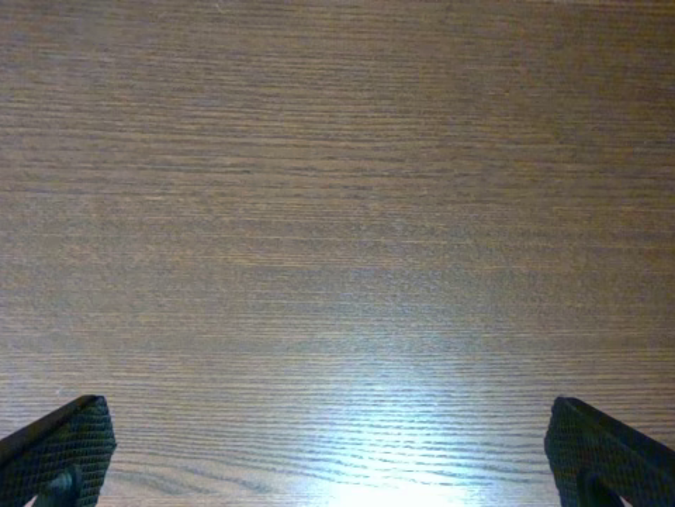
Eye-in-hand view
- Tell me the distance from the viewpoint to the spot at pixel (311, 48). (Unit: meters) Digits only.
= 0.232
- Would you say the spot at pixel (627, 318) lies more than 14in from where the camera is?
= no
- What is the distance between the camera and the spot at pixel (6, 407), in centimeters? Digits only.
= 24.4
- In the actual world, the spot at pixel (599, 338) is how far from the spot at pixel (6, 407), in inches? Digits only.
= 13.3
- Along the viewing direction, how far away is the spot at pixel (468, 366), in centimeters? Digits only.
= 26.5
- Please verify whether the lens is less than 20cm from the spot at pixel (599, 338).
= no
